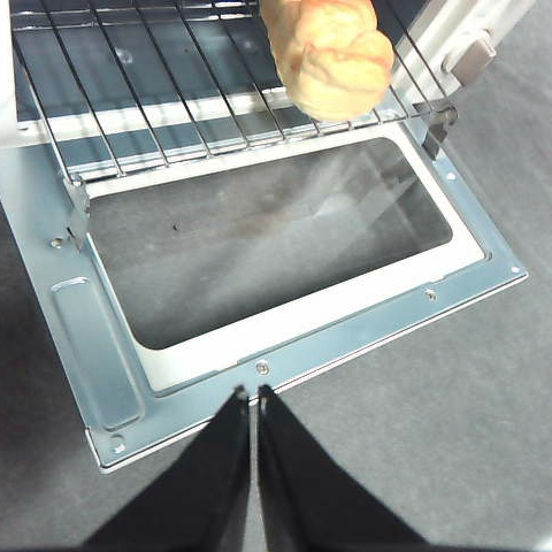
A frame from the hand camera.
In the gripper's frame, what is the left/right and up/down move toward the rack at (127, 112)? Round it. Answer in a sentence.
Aiming the tool tip at the rack without moving forward requires 7 cm to the left and 6 cm up.
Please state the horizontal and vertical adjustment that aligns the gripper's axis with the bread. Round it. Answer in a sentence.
You point straight at the bread after moving 4 cm to the right and 8 cm up.
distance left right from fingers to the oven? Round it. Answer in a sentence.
The arm's lateral step to align the jaws with the oven is 2 cm to the left.
